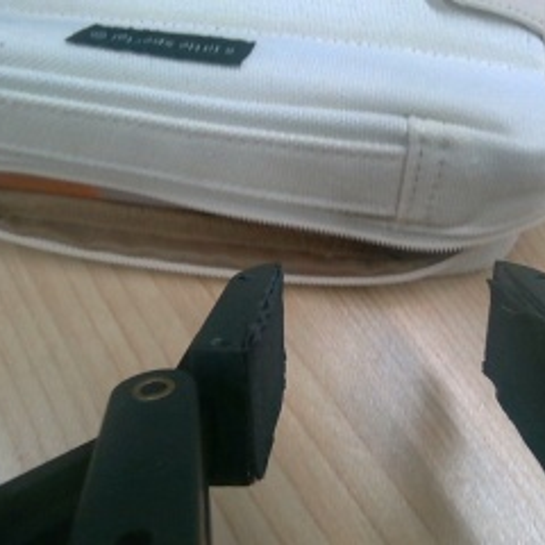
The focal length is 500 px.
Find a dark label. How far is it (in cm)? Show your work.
Location: (162, 44)
Opposite edges: (71, 35), (248, 54)
Span in pixels = √((248 - 71)² + (54 - 35)²) = 178 px
Real span ≈ 4.3 cm
Distance from the camera = focal length · real span / span in pixels = 500 · 4.3 / 178 = 12.1 cm
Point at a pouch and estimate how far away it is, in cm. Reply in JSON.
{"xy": [239, 126], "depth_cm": 11.4}
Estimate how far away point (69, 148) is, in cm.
12.6
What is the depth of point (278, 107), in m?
0.111
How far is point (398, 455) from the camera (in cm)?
12.9
